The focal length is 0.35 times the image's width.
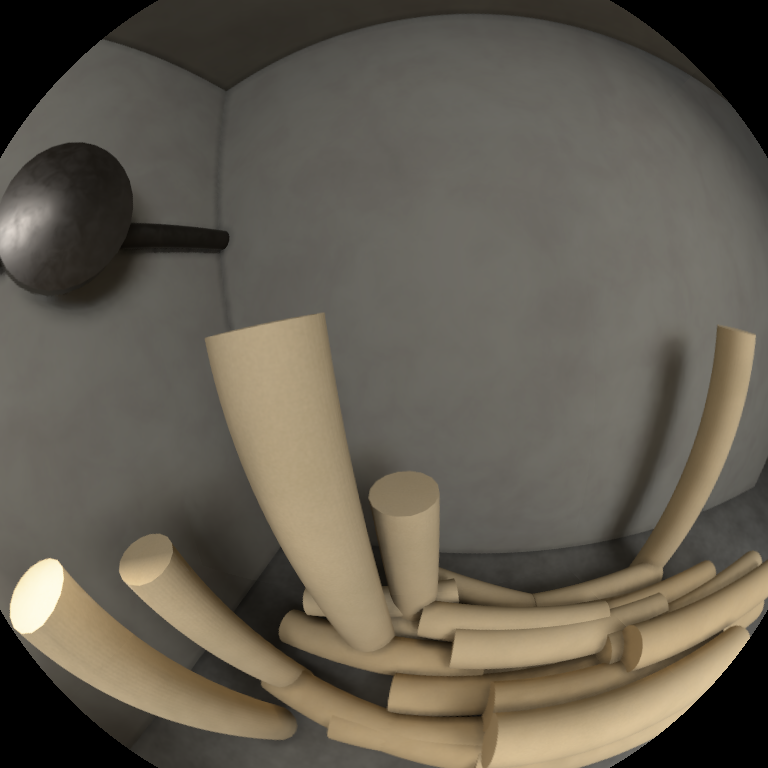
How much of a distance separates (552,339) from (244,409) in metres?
0.93

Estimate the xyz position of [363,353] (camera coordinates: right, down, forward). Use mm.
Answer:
(-78, -115, 1010)

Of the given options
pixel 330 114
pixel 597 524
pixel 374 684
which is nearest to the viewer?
pixel 374 684

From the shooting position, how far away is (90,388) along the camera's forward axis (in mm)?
487

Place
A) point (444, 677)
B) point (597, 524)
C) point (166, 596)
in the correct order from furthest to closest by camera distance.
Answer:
point (597, 524) > point (444, 677) > point (166, 596)

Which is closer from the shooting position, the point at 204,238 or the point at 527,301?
the point at 527,301

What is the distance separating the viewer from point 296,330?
1.088ft

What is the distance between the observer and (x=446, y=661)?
0.55 metres

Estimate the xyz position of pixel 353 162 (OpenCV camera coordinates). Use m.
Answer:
(-0.115, -0.835, 0.767)

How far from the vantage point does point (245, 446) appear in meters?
0.35

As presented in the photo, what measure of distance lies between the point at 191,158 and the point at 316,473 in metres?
1.48

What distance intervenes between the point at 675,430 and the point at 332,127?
203.1cm

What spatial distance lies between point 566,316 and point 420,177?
0.70 meters

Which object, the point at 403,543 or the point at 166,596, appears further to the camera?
the point at 403,543

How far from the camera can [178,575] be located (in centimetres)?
30.8

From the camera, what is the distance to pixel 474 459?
3.389ft

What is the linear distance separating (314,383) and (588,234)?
100.4 centimetres

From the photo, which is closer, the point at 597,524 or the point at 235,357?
the point at 235,357

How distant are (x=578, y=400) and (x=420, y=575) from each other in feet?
2.73

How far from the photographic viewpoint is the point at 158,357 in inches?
30.27

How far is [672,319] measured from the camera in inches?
23.89

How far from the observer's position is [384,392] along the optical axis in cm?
104.0

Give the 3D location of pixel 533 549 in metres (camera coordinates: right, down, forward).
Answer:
(0.819, 0.906, 1.116)
